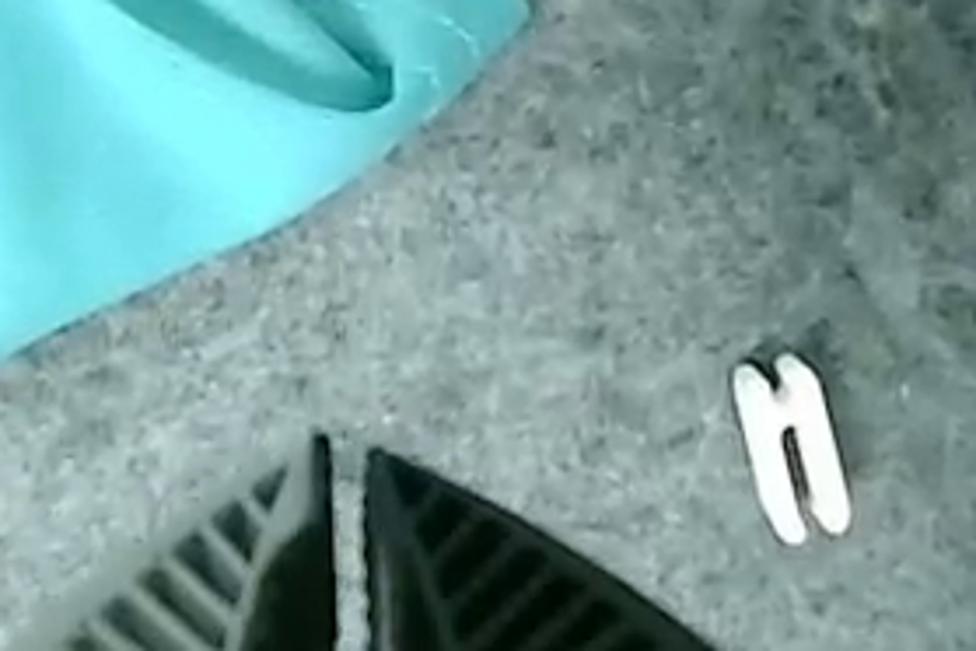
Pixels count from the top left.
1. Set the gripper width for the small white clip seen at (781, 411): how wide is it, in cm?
That'd be about 1.0 centimeters.
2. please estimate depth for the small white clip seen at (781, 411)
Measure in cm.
The depth is 18.5 centimeters.
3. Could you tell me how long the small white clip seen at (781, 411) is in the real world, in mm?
Looks like 19 millimeters.
